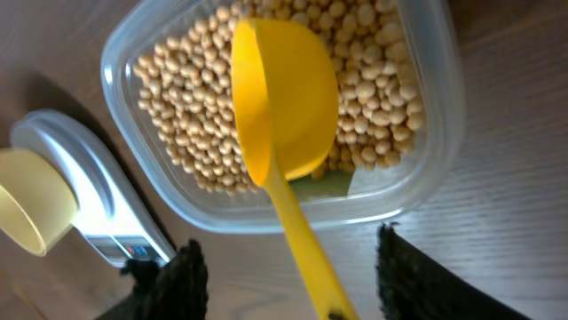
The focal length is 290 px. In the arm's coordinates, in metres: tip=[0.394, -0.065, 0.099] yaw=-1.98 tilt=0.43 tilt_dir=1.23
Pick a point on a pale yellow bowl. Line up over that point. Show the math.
Pale yellow bowl: at (38, 204)
Spot straight below the gripper: (327, 187)
Gap right in the picture ≈ -0.271 m
Gap up in the picture ≈ -0.082 m
Picture right, in the arm's axes = (cos(yaw), sin(yaw)) = (cos(-1.98), sin(-1.98)) = (-0.398, -0.917)
Picture up, in the arm's axes = (-sin(yaw), cos(yaw)) = (0.917, -0.398)
Move = gap right · picture right + gap up · picture up = -0.271 · (-0.398, -0.917) + (-0.082) · (0.917, -0.398) = (0.033, 0.281) m
Target = tip + move = (0.394, -0.065) + (0.033, 0.281) = (0.427, 0.216) m
Distance to move = √(0.033² + 0.281²) = 0.283 m
Lined up to begin with (within 0.02 m)? 0.283 ≥ 0.02, so no
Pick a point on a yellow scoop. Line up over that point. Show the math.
Yellow scoop: at (285, 84)
Spot straight below the gripper: (327, 187)
Gap right in the picture ≈ -0.014 m
Gap up in the picture ≈ 0.052 m
Picture right, in the arm's axes = (cos(yaw), sin(yaw)) = (cos(-1.98), sin(-1.98)) = (-0.398, -0.917)
Picture up, in the arm's axes = (-sin(yaw), cos(yaw)) = (0.917, -0.398)
Move = gap right · picture right + gap up · picture up = -0.014 · (-0.398, -0.917) + 0.052 · (0.917, -0.398) = (0.053, -0.008) m
Target = tip + move = (0.394, -0.065) + (0.053, -0.008) = (0.447, -0.073) m
Distance to move = √(0.053² + (-0.008)²) = 0.054 m
Lined up to begin with (within 0.02 m)? 0.054 ≥ 0.02, so no
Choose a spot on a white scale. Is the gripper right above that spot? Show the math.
White scale: at (113, 221)
Spot straight below the gripper: (327, 187)
Gap right in the picture ≈ -0.259 m
Gap up in the picture ≈ -0.137 m
Picture right, in the arm's axes = (cos(yaw), sin(yaw)) = (cos(-1.98), sin(-1.98)) = (-0.398, -0.917)
Picture up, in the arm's axes = (-sin(yaw), cos(yaw)) = (0.917, -0.398)
Move = gap right · picture right + gap up · picture up = -0.259 · (-0.398, -0.917) + (-0.137) · (0.917, -0.398) = (-0.023, 0.292) m
Target = tip + move = (0.394, -0.065) + (-0.023, 0.292) = (0.371, 0.227) m
Distance to move = √((-0.023)² + 0.292²) = 0.293 m
Lined up (within 0.02 m)? 0.293 ≥ 0.02, so no
